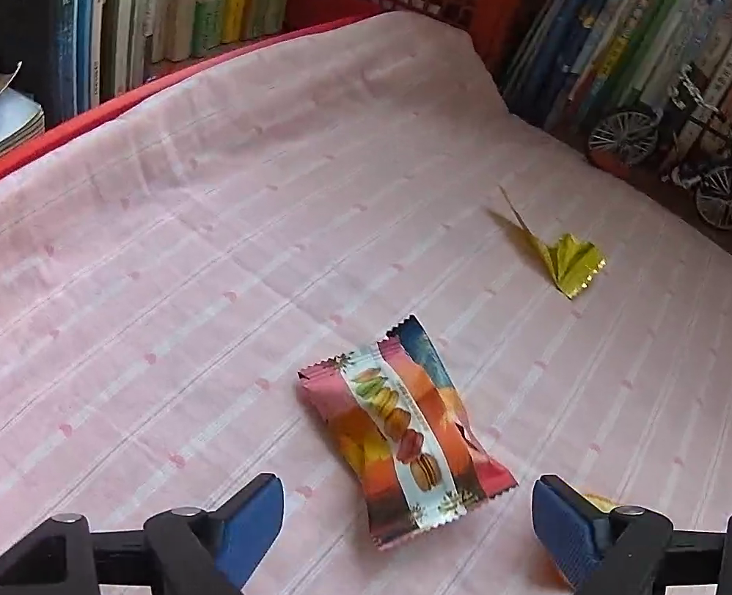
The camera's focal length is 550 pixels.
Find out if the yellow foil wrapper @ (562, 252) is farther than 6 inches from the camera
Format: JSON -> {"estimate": true}
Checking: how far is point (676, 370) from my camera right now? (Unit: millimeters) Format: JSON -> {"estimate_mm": 272}
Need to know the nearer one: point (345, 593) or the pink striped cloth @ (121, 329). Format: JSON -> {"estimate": "point (345, 593)"}
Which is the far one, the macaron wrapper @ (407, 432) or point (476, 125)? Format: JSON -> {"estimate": "point (476, 125)"}
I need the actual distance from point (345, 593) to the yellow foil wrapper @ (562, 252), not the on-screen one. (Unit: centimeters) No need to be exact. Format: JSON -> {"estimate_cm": 21}
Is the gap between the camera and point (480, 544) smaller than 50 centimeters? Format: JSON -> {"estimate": true}
